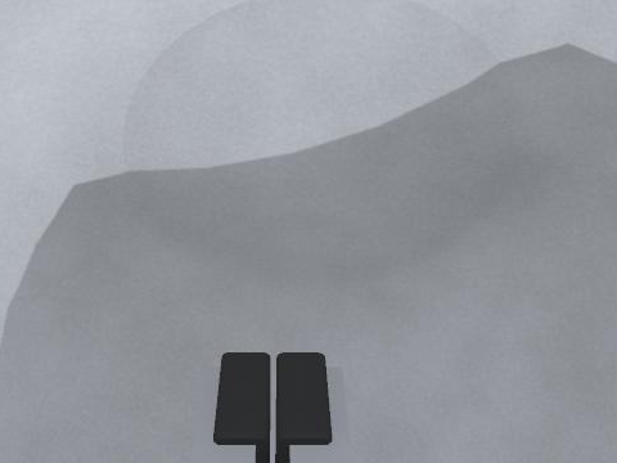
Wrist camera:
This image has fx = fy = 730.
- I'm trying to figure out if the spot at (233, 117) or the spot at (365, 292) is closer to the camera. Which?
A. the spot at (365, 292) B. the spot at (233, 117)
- B. the spot at (233, 117)
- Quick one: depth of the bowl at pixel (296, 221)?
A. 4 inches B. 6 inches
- B. 6 inches
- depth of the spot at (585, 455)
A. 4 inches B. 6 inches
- B. 6 inches
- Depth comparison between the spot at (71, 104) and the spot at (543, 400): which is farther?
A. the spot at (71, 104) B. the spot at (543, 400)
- B. the spot at (543, 400)
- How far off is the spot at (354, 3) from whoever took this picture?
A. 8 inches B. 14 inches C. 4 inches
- C. 4 inches
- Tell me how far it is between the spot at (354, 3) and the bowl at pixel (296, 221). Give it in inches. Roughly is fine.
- 2 inches.
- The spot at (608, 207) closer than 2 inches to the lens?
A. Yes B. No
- B. No
